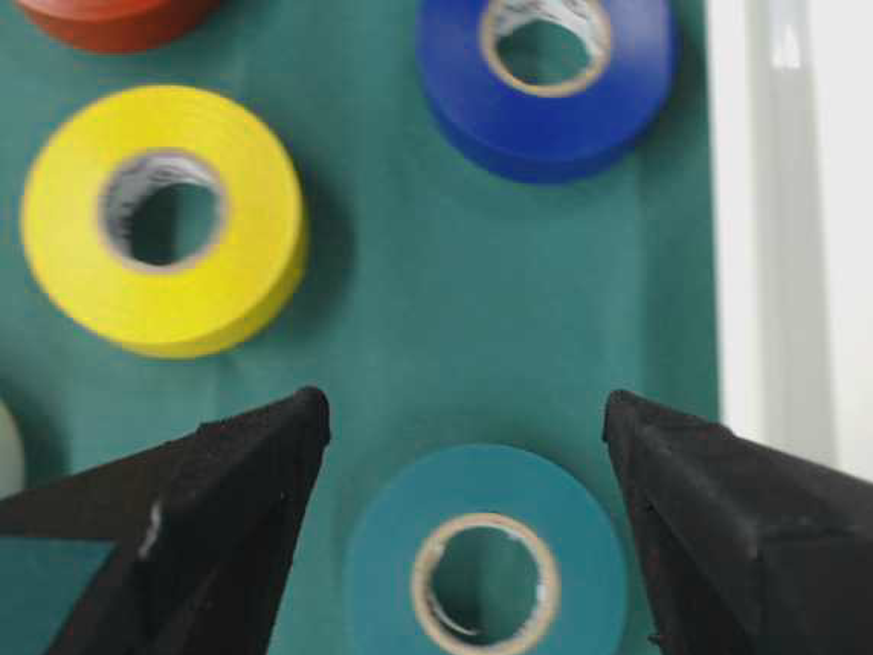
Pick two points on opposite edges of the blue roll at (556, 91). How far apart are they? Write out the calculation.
Real span ≈ 6.9 cm
Edges: (425, 91), (667, 91)
Apparent span = 667 - 425 = 242 px
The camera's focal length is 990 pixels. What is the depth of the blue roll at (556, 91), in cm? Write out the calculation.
Depth = focal length · real span / apparent span = 990 · 6.9 / 242 = 28.2 cm
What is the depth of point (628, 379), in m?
0.28
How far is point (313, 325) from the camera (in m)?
0.28
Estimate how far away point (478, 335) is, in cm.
28.5
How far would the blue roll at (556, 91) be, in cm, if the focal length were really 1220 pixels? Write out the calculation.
Depth = focal length · real span / apparent span = 1220 · 6.9 / 242 = 34.8 cm
